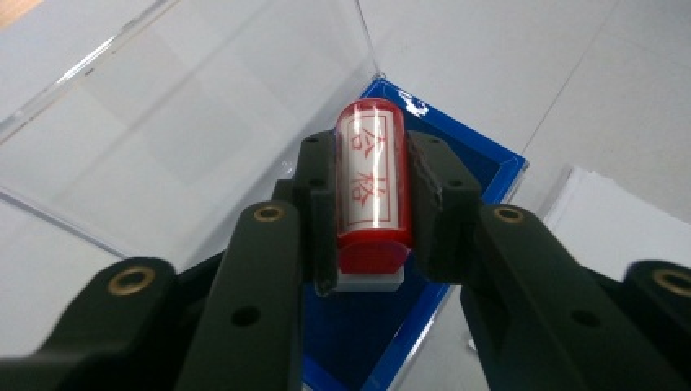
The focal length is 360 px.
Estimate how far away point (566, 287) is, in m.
0.060
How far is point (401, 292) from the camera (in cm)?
14.2
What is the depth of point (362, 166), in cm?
9.8
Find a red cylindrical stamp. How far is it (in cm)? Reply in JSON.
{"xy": [372, 186], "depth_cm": 9.6}
